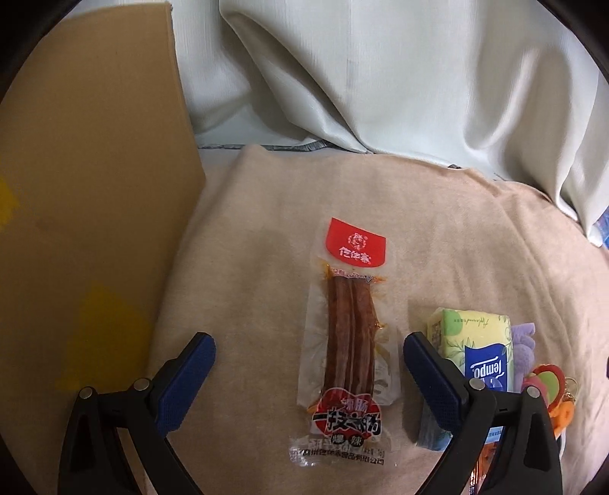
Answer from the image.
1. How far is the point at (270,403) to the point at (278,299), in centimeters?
About 5 centimeters.
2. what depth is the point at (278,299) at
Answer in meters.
I'd estimate 0.12 meters.
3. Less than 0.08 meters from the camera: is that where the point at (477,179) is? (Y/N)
N
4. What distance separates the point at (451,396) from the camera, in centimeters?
I'd say 6 centimeters.
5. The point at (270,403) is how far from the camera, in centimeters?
The depth is 9 centimeters.
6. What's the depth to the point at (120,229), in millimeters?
Approximately 81 millimeters.
